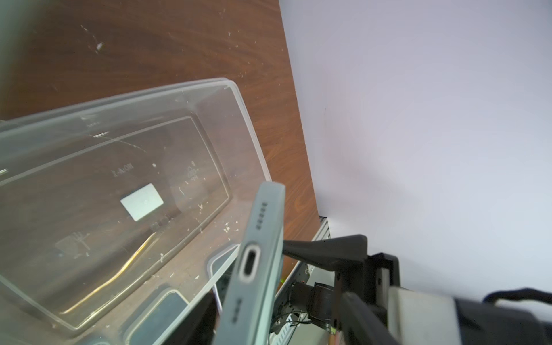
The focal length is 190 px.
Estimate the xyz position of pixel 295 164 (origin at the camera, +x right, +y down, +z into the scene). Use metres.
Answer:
(0.058, -0.055, 0.582)

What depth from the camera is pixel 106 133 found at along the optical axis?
0.743 ft

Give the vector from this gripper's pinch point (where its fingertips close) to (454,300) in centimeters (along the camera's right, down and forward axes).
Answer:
(9.4, 0.7, 0.7)

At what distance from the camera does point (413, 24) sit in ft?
1.364

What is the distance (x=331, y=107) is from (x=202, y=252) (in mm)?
496

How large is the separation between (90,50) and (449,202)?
2.425 ft

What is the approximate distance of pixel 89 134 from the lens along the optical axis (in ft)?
0.704

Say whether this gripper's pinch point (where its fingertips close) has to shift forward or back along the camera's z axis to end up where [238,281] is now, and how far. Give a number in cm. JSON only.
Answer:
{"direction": "back", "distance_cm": 2.9}

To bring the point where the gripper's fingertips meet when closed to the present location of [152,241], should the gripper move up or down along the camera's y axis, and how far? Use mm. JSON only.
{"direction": "down", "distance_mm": 25}

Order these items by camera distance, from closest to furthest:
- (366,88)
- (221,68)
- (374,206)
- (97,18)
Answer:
(97,18)
(221,68)
(366,88)
(374,206)

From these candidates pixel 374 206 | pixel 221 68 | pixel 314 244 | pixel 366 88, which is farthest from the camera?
pixel 374 206

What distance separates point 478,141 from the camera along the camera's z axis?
42.6 centimetres

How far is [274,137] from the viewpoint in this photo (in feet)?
1.636

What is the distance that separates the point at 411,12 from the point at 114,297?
698 millimetres

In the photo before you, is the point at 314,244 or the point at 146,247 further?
the point at 146,247

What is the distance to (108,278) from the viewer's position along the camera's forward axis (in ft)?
0.753

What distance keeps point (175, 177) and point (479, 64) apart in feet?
1.988

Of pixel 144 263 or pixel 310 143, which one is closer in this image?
pixel 144 263

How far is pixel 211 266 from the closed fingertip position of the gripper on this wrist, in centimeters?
27.8

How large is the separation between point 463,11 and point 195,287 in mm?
682

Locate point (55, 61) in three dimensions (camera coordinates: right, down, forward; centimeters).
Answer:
(-22.2, -11.6, 19.5)

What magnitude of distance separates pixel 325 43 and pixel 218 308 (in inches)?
24.68

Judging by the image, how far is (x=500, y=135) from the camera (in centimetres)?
40.5

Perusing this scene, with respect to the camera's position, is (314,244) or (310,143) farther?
(310,143)

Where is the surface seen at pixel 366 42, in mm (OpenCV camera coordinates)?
(223, -323, 473)

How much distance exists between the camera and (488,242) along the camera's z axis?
485 millimetres

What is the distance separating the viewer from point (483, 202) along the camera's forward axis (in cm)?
46.0
